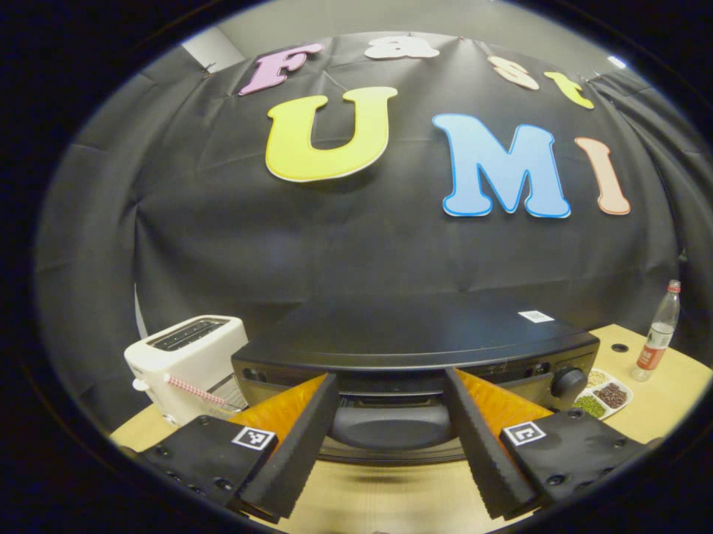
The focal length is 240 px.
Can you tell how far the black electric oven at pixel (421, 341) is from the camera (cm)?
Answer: 19.5
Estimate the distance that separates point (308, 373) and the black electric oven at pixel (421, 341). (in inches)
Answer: 4.0
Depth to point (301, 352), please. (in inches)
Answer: 7.4
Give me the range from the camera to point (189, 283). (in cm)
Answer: 55.6
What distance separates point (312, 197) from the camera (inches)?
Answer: 19.5
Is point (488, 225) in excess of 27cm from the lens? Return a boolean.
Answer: True
